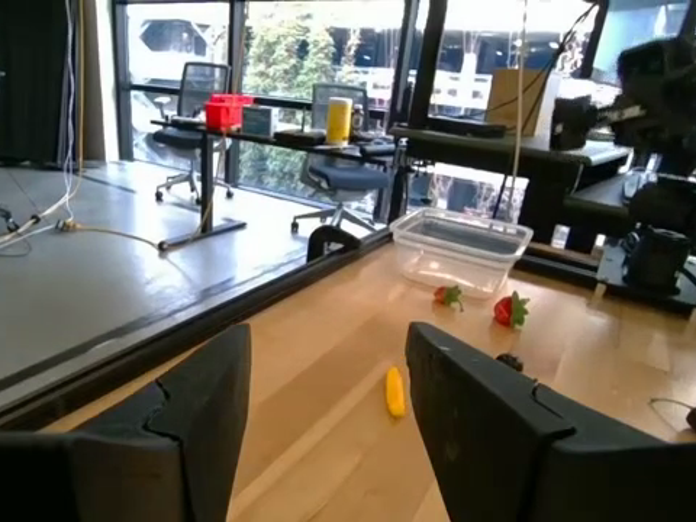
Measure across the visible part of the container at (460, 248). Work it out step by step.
Actual span ≈ 14.6 cm
Edges: (395, 240), (513, 264)
Apparent span = √((513 - 395)² + (264 - 240)²) = 120 px
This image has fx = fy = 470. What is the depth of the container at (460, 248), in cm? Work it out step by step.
Distance from the camera = focal length × actual span / apparent span = 470 × 14.6 / 120 = 57.2 cm
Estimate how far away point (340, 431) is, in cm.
35.9
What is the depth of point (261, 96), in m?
3.820
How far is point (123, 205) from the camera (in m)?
3.750
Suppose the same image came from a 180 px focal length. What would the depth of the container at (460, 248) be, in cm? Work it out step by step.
Distance from the camera = focal length × actual span / apparent span = 180 × 14.6 / 120 = 21.9 cm
